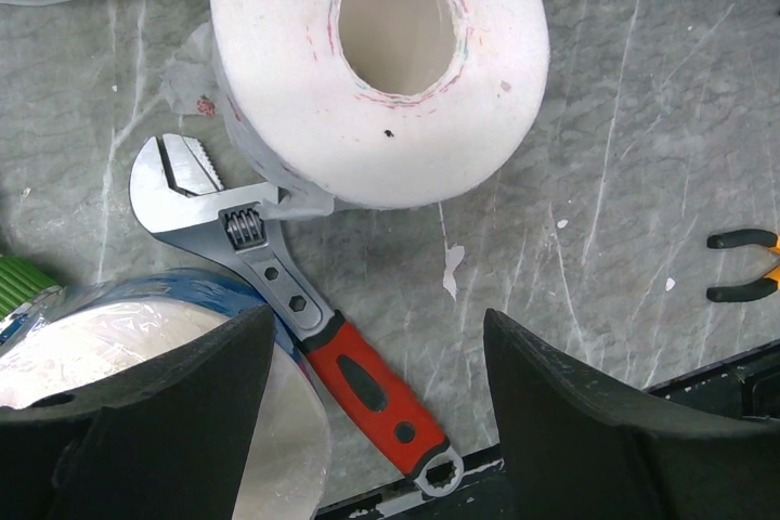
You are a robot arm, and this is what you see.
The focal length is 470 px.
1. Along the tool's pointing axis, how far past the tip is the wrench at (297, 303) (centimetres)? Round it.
Approx. 6 centimetres
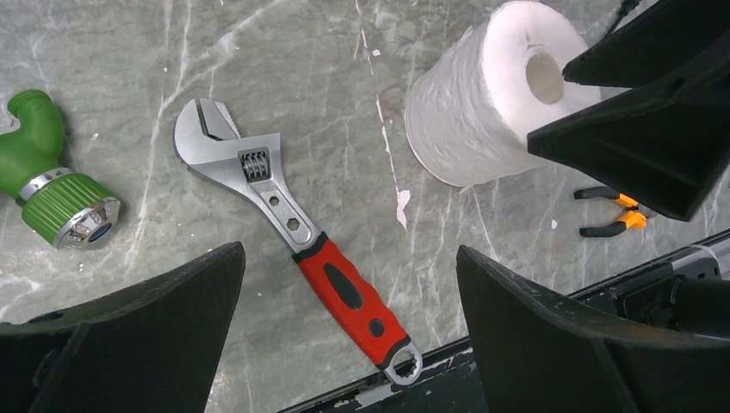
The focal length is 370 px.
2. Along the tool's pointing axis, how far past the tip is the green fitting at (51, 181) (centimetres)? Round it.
Approx. 5 centimetres
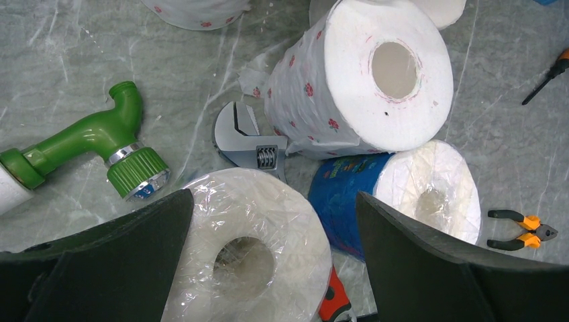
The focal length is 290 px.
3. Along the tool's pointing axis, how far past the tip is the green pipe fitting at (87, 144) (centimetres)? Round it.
Approx. 5 centimetres
